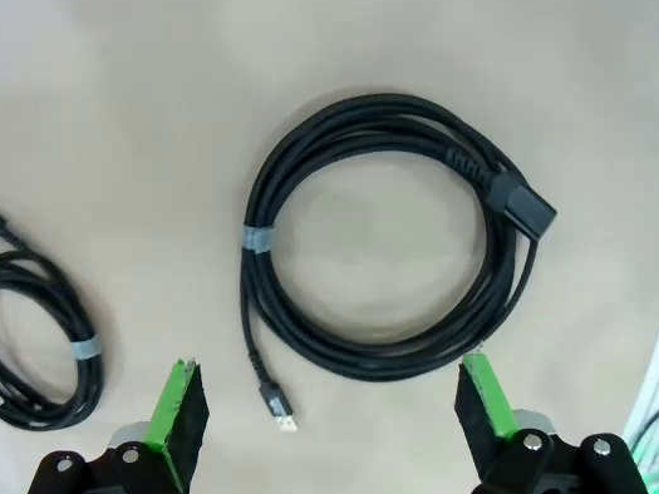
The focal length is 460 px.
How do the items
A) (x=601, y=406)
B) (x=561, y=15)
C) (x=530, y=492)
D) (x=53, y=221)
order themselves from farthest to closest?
(x=601, y=406)
(x=53, y=221)
(x=561, y=15)
(x=530, y=492)

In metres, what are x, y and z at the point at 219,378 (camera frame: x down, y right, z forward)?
(0.078, -0.066, 0.258)

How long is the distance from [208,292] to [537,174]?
0.599ft

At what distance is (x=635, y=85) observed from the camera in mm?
192

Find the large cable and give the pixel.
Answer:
[370,107]

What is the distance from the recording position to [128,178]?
0.22 m

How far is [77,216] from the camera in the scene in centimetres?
22.7

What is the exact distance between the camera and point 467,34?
0.626 feet

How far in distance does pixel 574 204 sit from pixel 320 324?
15.0 centimetres

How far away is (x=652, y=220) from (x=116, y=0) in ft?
1.03

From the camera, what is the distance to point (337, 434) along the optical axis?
0.27 meters

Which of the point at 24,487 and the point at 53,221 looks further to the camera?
the point at 24,487

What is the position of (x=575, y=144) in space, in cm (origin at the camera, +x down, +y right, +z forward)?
(-5.2, 12.5, 20.5)

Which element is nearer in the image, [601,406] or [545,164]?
[545,164]

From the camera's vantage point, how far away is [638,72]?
0.19 meters

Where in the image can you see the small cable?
(87,350)

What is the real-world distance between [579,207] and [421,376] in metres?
0.13

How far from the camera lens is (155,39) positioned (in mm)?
196

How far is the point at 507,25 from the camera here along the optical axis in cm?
18.8
